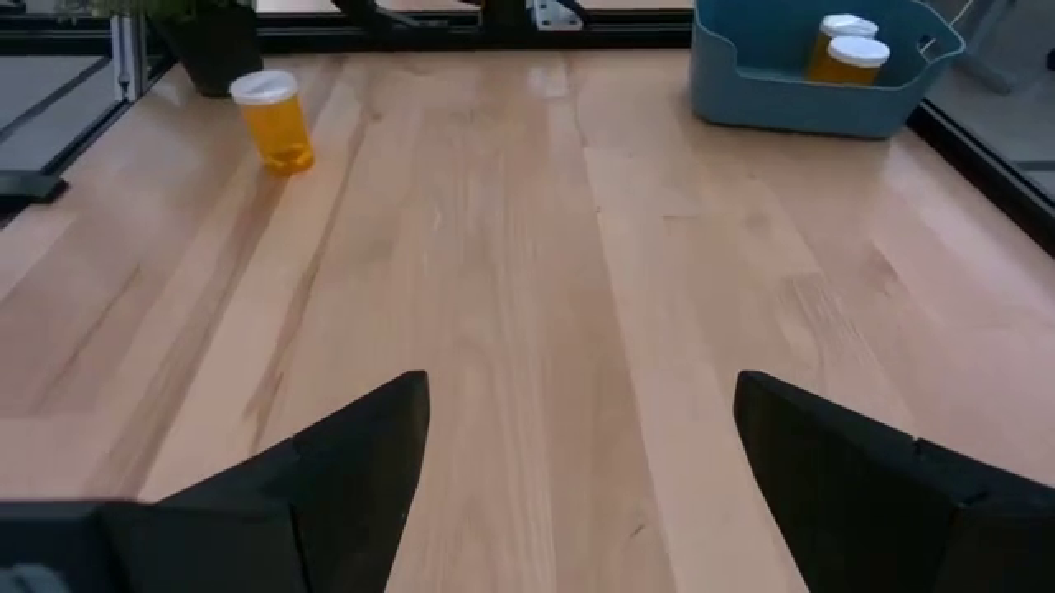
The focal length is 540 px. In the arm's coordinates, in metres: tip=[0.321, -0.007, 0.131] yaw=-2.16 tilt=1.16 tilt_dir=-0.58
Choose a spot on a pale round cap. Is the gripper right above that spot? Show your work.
Pale round cap: at (266, 88)
Spot straight below the gripper: below the picture
Gap right in the picture ≈ -0.203 m
Gap up in the picture ≈ 0.311 m
Picture right, in the arm's axes = (cos(yaw), sin(yaw)) = (cos(-2.16), sin(-2.16)) = (-0.556, -0.831)
Picture up, in the arm's axes = (-sin(yaw), cos(yaw)) = (0.831, -0.556)
Move = gap right × picture right + gap up × picture up = -0.203 × (-0.556, -0.831) + 0.311 × (0.831, -0.556) = (0.371, -0.004) m
Goal = tip + move = (0.321, -0.007) + (0.371, -0.004) = (0.692, -0.011) m
Distance to move = √(0.371² + (-0.004)²) = 0.371 m
Lined up (within 0.02 m)? 0.371 ≥ 0.02, so no
